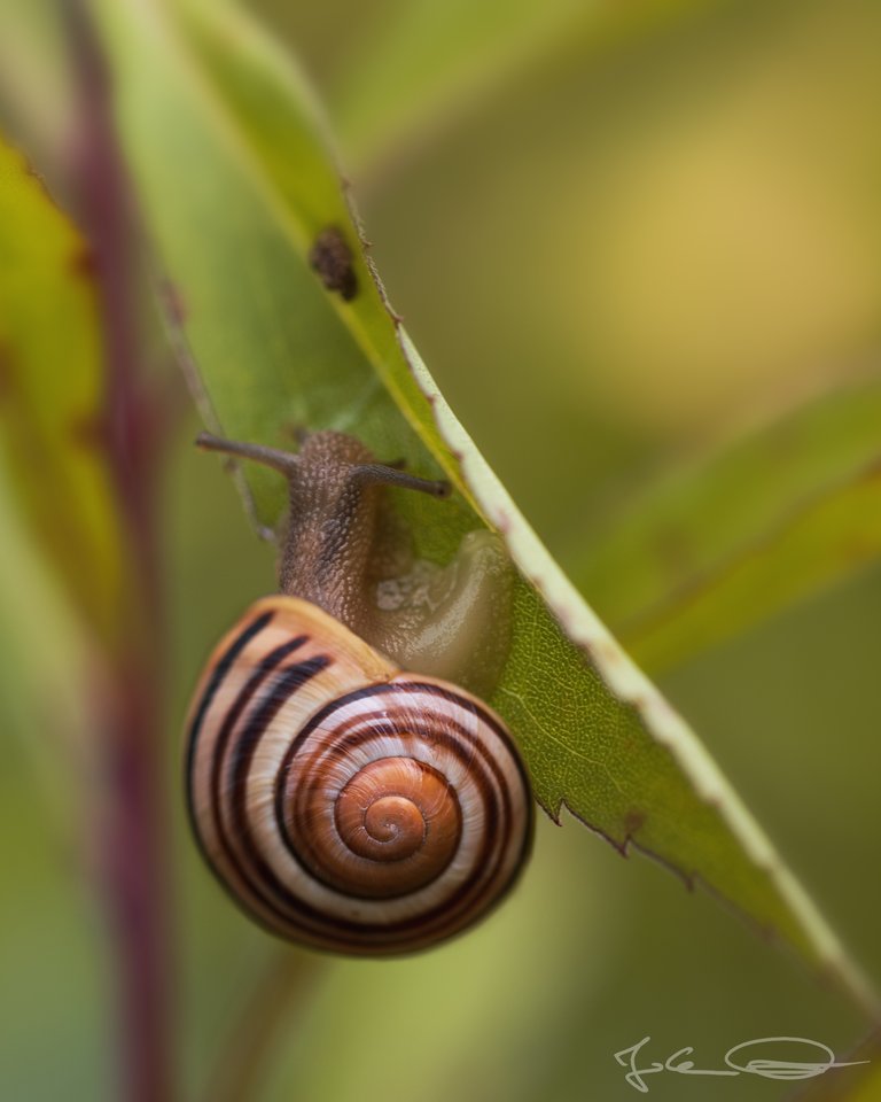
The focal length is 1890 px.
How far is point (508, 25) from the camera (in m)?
0.12
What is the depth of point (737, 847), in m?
0.09
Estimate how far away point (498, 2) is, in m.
0.12
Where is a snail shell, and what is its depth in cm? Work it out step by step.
Pixel: (349, 789)
Edges: (211, 661), (486, 909)
Apparent size = √((486 − 211)² + (909 − 661)²) = 370 px
True size ≈ 2.1 cm
Distance from the camera = focal length × true size ÷ apparent size = 1890 × 2.1 ÷ 370 = 10.7 cm
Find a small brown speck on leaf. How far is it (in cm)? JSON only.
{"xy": [334, 263], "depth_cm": 10.0}
